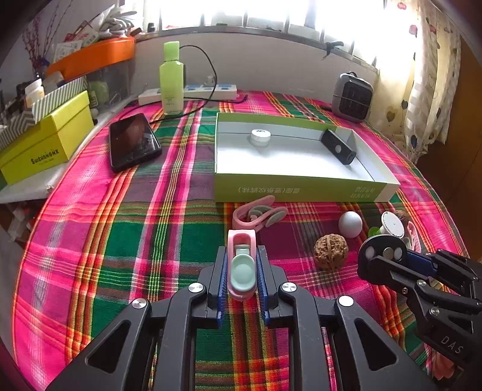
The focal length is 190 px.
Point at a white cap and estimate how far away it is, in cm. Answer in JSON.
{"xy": [260, 136], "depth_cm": 23.7}
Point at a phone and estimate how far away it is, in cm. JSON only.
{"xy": [133, 141], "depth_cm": 23.0}
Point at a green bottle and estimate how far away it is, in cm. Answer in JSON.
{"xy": [171, 71], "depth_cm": 26.0}
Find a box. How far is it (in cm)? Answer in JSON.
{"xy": [295, 168], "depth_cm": 22.6}
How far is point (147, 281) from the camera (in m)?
0.122
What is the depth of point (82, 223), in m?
0.146
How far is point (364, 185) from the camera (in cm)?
17.4
